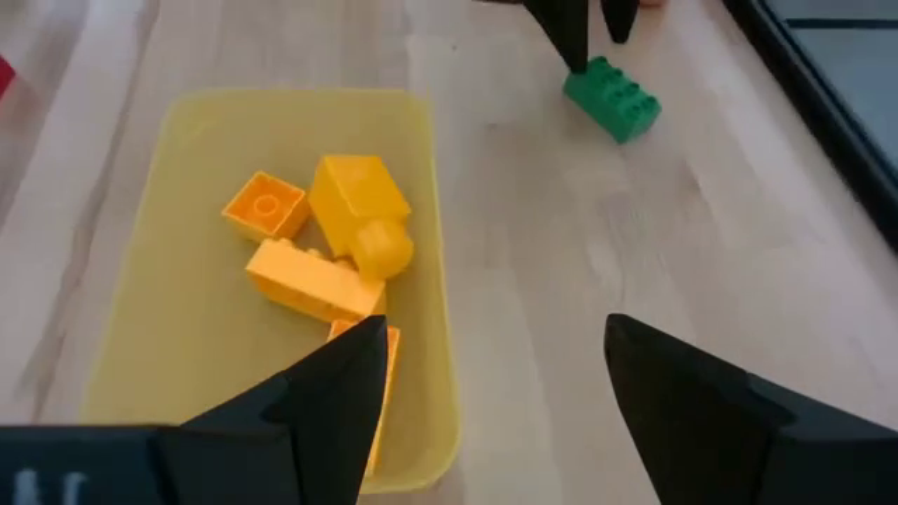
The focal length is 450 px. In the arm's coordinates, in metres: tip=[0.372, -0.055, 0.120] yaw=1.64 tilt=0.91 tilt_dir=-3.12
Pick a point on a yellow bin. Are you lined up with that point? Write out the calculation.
Yellow bin: pixel (201, 341)
Going straight down, the gripper lands at: (455, 428)
Error right in the picture ≈ -0.126 m
Error up in the picture ≈ 0.038 m
Picture right, in the arm's axes = (cos(yaw), sin(yaw)) = (cos(1.64), sin(1.64)) = (-0.069, 0.998)
Picture up, in the arm's axes = (-sin(yaw), cos(yaw)) = (-0.998, -0.069)
Move = error right × picture right + error up × picture up = -0.126 × (-0.069, 0.998) + 0.038 × (-0.998, -0.069) = (-0.029, -0.128) m
New position = tip + move = (0.372, -0.055) + (-0.029, -0.128) = (0.343, -0.183) m
Distance to move = √((-0.029)² + (-0.128)²) = 0.131 m
Lined up (within 0.02 m)? 0.131 ≥ 0.02, so no
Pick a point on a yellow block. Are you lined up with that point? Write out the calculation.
Yellow block: pixel (306, 282)
Going straight down, the gripper lands at: (455, 428)
Error right in the picture ≈ -0.070 m
Error up in the picture ≈ 0.055 m
Picture right, in the arm's axes = (cos(yaw), sin(yaw)) = (cos(1.64), sin(1.64)) = (-0.069, 0.998)
Picture up, in the arm's axes = (-sin(yaw), cos(yaw)) = (-0.998, -0.069)
Move = error right × picture right + error up × picture up = -0.070 × (-0.069, 0.998) + 0.055 × (-0.998, -0.069) = (-0.050, -0.074) m
New position = tip + move = (0.372, -0.055) + (-0.050, -0.074) = (0.322, -0.129) m
Distance to move = √((-0.050)² + (-0.074)²) = 0.089 m
Lined up (within 0.02 m)? 0.089 ≥ 0.02, so no
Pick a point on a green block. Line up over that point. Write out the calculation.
Green block: pixel (612, 98)
Going straight down, the gripper lands at: (455, 428)
Error right in the picture ≈ 0.104 m
Error up in the picture ≈ 0.207 m
Picture right, in the arm's axes = (cos(yaw), sin(yaw)) = (cos(1.64), sin(1.64)) = (-0.069, 0.998)
Picture up, in the arm's axes = (-sin(yaw), cos(yaw)) = (-0.998, -0.069)
Move = error right × picture right + error up × picture up = 0.104 × (-0.069, 0.998) + 0.207 × (-0.998, -0.069) = (-0.214, 0.090) m
New position = tip + move = (0.372, -0.055) + (-0.214, 0.090) = (0.158, 0.035) m
Distance to move = √((-0.214)² + 0.090²) = 0.232 m
Lined up to begin with (within 0.02 m)? 0.232 ≥ 0.02, so no
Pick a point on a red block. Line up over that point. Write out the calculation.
Red block: pixel (7, 75)
Going straight down, the gripper lands at: (455, 428)
Error right in the picture ≈ -0.290 m
Error up in the picture ≈ 0.207 m
Picture right, in the arm's axes = (cos(yaw), sin(yaw)) = (cos(1.64), sin(1.64)) = (-0.069, 0.998)
Picture up, in the arm's axes = (-sin(yaw), cos(yaw)) = (-0.998, -0.069)
Move = error right × picture right + error up × picture up = -0.290 × (-0.069, 0.998) + 0.207 × (-0.998, -0.069) = (-0.187, -0.304) m
New position = tip + move = (0.372, -0.055) + (-0.187, -0.304) = (0.185, -0.359) m
Distance to move = √((-0.187)² + (-0.304)²) = 0.357 m
Lined up to begin with (within 0.02 m)? 0.357 ≥ 0.02, so no
